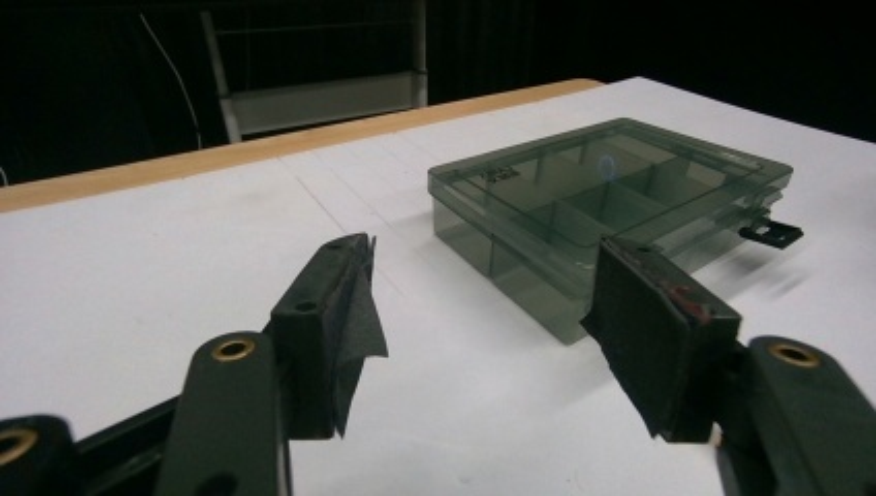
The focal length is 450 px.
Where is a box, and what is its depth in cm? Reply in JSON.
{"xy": [503, 213], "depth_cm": 24.7}
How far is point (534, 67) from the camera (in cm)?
206.0
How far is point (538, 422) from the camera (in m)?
0.192
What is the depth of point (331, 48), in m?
1.796
